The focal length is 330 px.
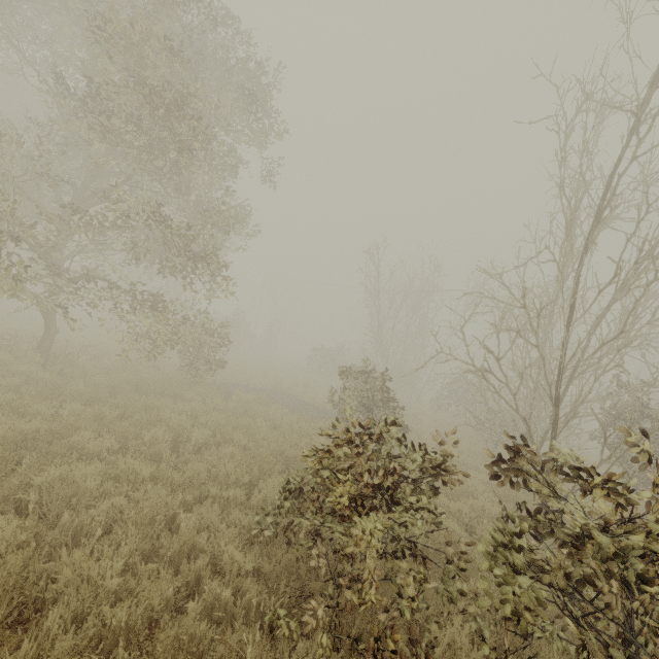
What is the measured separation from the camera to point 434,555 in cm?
531

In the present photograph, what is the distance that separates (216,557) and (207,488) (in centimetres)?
179

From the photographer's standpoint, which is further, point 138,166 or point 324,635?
point 138,166

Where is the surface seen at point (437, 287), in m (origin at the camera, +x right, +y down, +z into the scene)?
(7.86, -3.05, 24.06)

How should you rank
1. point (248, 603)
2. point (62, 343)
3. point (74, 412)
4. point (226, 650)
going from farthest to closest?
1. point (62, 343)
2. point (74, 412)
3. point (248, 603)
4. point (226, 650)

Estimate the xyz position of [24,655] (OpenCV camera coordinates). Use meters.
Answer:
(-2.30, 2.46, 2.49)

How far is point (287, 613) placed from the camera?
3656mm

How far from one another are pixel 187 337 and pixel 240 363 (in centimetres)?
1023

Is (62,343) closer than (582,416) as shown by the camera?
No

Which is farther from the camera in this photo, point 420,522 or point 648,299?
point 648,299

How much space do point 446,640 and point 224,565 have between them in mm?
2470

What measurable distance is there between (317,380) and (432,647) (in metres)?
21.3

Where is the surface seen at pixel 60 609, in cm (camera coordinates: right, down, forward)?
(-236, 245, 288)

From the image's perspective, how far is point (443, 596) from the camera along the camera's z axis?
10.7ft

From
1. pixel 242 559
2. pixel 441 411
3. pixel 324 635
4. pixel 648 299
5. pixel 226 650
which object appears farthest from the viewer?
pixel 441 411

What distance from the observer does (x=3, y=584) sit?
293cm

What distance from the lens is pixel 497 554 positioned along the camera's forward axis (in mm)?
2998

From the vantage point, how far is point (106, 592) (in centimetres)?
299

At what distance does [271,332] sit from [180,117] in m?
31.5

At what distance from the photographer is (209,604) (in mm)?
3455

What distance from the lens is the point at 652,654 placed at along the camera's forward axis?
10.2 ft

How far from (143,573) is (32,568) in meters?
1.03

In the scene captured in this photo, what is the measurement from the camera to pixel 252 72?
10938mm
